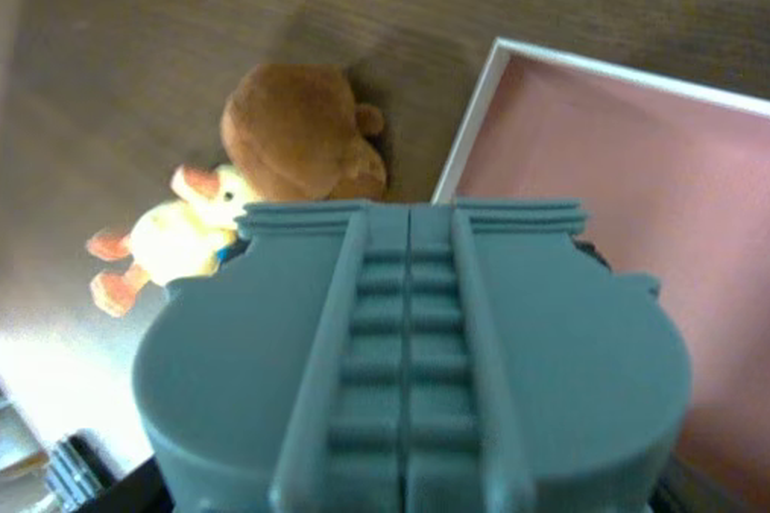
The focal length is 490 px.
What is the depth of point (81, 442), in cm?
55.1
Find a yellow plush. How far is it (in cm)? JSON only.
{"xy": [175, 240], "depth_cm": 37.0}
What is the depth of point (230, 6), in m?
0.43
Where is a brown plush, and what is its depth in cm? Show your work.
Location: (296, 125)
Opposite edges: (222, 134), (381, 129)
Size in the image = sqrt((381 - 222)^2 + (134 - 129)^2) = 159 px
Physical size: about 10.5 cm
Depth = focal length * physical size / size in the image = 490 * 10.5 / 159 = 32.4 cm
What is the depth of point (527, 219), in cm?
8.6
